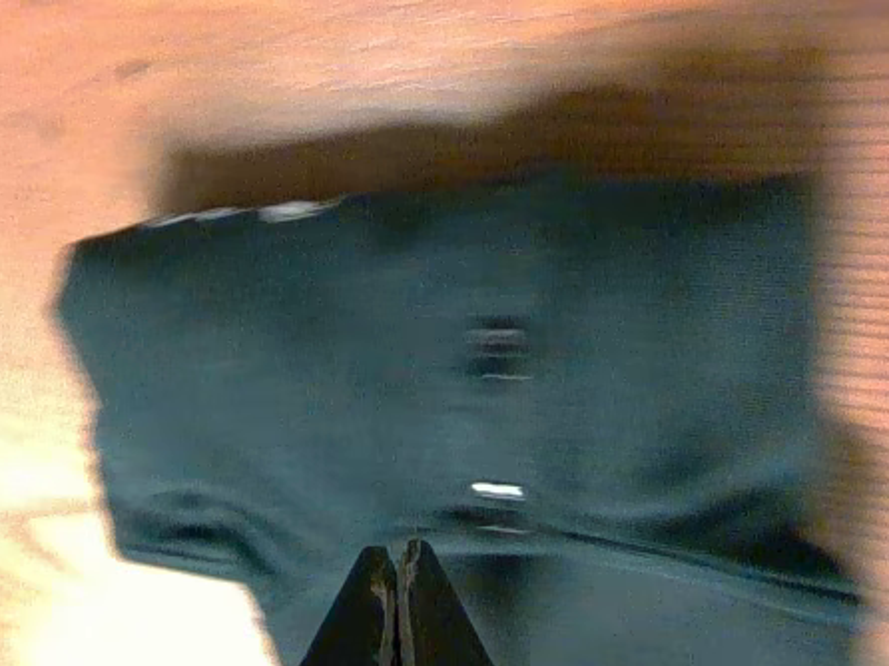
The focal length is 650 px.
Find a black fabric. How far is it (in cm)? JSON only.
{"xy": [479, 367], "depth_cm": 16.6}
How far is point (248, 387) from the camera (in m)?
0.182
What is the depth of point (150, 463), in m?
0.204
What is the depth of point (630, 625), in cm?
20.1
